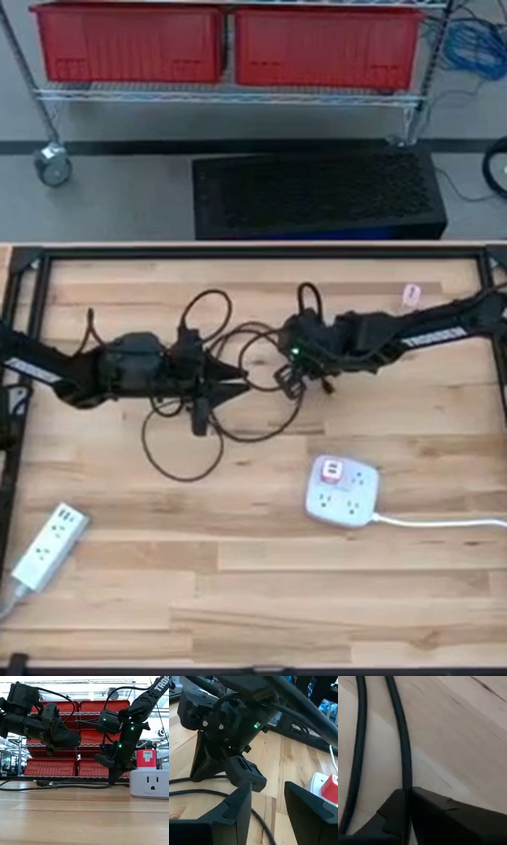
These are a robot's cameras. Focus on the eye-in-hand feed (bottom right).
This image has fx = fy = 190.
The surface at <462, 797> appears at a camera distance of 11 cm.
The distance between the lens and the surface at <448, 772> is 11 cm.
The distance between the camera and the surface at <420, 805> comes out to 8 cm.
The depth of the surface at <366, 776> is 10 cm.
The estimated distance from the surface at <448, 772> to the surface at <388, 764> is 3 cm.
